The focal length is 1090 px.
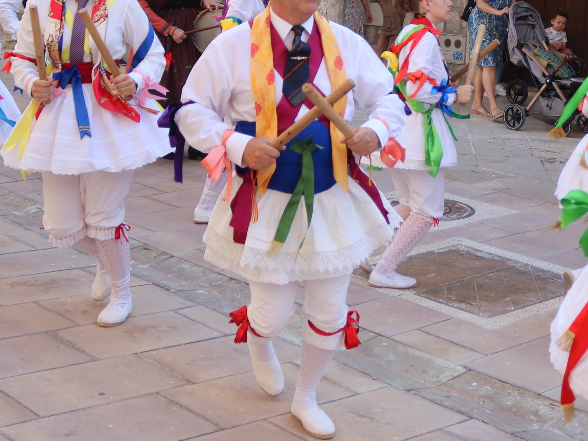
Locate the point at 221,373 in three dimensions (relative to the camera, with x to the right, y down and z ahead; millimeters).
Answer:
(-289, 630, 4642)

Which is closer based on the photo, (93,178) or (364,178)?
(364,178)

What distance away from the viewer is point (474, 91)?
11.3 metres

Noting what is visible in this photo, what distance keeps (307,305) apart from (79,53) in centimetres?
185

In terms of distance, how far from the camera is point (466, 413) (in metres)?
4.23

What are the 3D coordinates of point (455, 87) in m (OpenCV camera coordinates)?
(0.81, -0.67, 5.39)

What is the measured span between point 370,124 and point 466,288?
2262mm

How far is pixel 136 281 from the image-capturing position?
594 cm

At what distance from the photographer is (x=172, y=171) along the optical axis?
9.05 metres

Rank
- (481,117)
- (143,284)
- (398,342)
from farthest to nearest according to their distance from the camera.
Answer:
(481,117) → (143,284) → (398,342)

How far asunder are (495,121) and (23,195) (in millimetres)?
5373

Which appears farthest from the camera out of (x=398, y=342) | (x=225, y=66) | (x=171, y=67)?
(x=171, y=67)

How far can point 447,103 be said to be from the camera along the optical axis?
5588mm

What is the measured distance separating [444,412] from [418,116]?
195 cm

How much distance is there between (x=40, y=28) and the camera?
5113mm

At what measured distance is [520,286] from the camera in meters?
5.80

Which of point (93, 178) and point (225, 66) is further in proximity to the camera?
point (93, 178)

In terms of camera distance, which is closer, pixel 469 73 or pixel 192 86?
pixel 192 86

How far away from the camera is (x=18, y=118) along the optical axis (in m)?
6.23

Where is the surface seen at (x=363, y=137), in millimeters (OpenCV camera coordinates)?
(232, -277, 3627)

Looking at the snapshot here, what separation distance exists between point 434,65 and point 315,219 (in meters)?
2.08

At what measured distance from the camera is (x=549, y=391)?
4.39 m

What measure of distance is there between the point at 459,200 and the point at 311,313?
3.97m
